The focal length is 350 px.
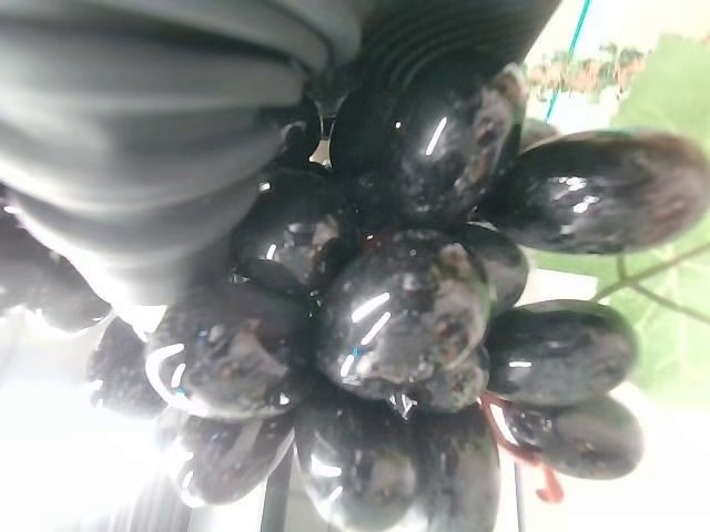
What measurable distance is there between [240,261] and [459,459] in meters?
0.064

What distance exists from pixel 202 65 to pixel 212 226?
0.083 feet

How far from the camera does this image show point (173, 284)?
68 mm

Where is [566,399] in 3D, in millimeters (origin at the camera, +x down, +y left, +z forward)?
(27, -53, 82)

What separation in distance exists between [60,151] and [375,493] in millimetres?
78

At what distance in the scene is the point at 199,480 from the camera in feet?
0.259

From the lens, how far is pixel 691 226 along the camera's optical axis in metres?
0.071

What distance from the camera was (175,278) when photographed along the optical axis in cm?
6.7

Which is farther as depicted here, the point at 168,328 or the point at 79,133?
the point at 168,328

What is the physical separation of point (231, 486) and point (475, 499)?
5.4 cm

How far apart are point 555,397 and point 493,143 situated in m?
0.059

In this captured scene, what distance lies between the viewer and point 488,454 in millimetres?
79

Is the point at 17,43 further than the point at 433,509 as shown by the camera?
No

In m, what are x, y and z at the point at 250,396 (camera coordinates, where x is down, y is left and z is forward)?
(0.023, 0.018, 0.070)

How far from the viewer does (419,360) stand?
0.214ft

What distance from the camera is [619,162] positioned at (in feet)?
0.217

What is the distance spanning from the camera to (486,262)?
0.079 m

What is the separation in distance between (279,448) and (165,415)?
0.105 ft

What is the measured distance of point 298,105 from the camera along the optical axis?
0.083 meters

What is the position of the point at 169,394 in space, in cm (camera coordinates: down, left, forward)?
(2.3, 3.4, 7.1)

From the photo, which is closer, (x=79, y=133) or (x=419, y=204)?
(x=79, y=133)
